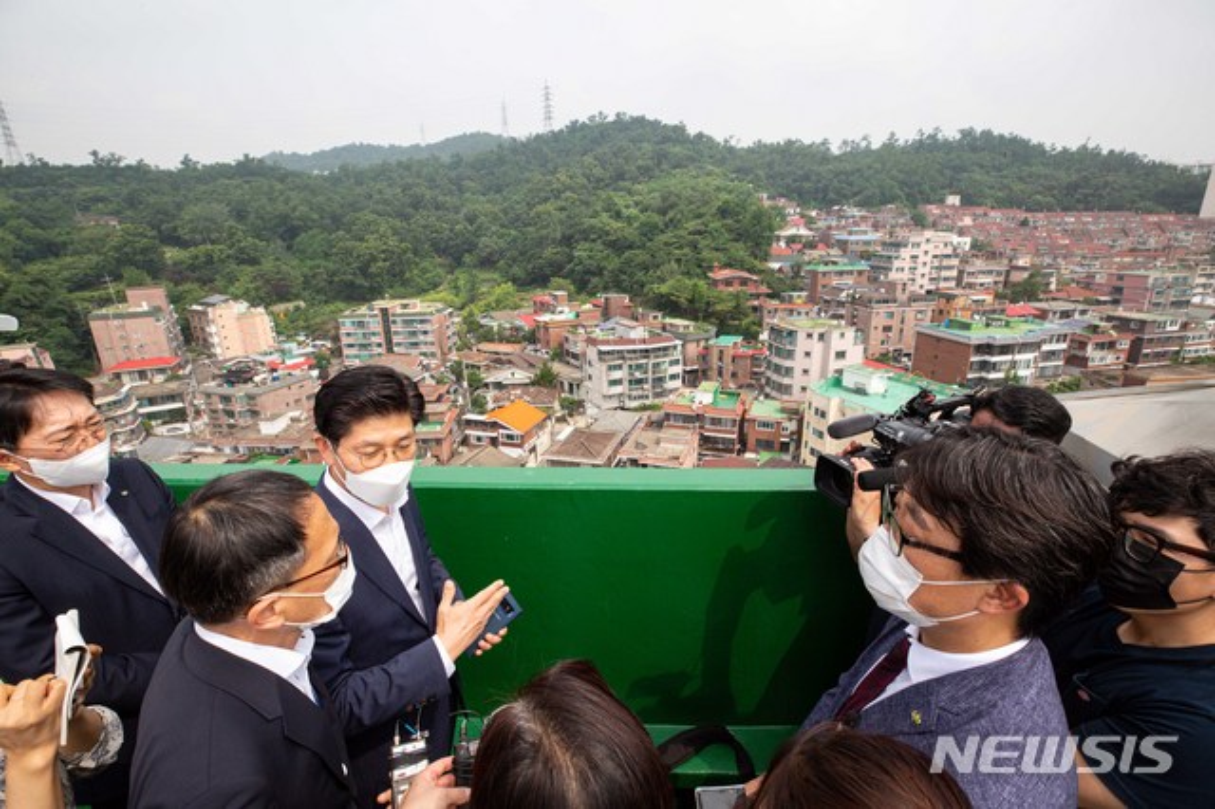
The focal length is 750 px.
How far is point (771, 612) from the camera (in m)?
1.42
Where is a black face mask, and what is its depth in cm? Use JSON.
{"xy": [1140, 582], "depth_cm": 92.4}
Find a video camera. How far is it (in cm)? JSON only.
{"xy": [887, 441], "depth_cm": 124.1}
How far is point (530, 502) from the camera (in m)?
1.37
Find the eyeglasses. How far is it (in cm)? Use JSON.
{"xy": [76, 439], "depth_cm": 126.0}
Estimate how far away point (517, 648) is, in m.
1.46
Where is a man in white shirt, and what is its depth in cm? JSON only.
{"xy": [393, 578], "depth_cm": 119.2}
